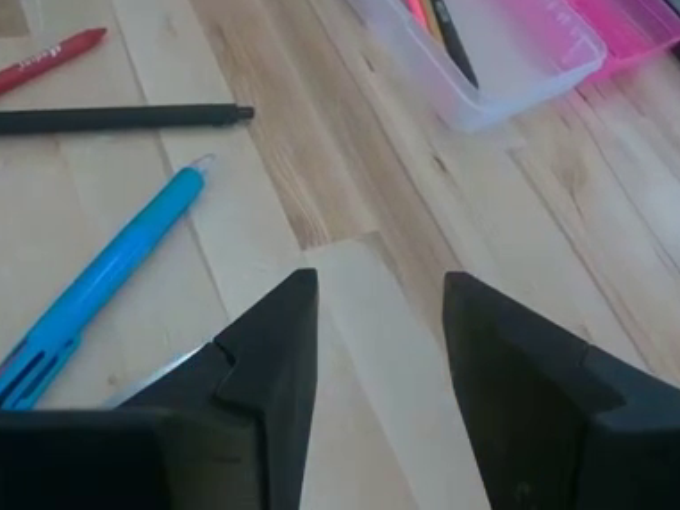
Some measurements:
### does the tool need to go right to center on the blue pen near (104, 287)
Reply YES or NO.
NO

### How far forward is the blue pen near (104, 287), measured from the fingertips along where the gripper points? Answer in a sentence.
The forward distance from the fingertips along the gripper's pointing direction to the blue pen near (104, 287) is 3.8 inches.

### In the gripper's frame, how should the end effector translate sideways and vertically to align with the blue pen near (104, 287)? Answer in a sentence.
Move the gripper 3.8 inches to the left and 2.2 inches down.

